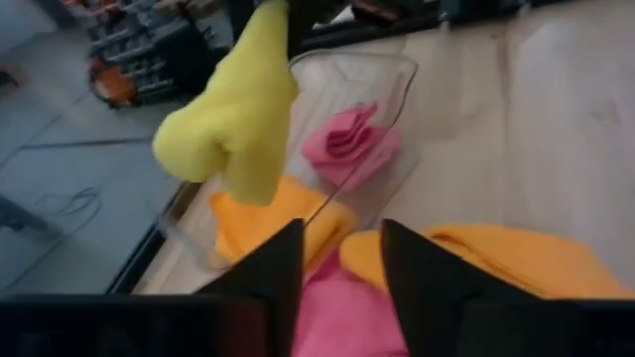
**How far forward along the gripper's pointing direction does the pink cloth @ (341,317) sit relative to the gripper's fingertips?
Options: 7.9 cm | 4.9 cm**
7.9 cm

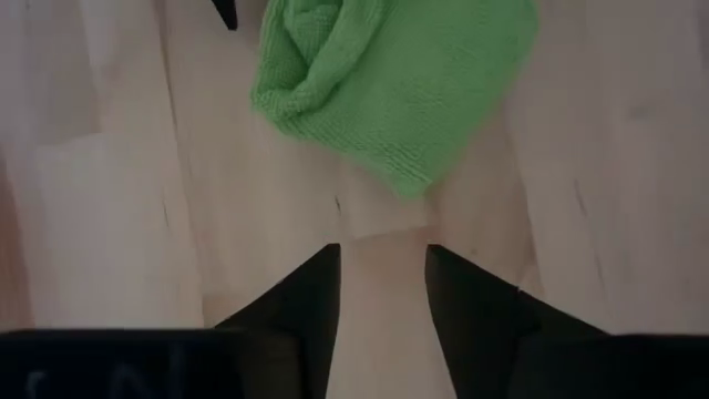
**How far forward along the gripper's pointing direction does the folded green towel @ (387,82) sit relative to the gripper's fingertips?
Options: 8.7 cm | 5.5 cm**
8.7 cm

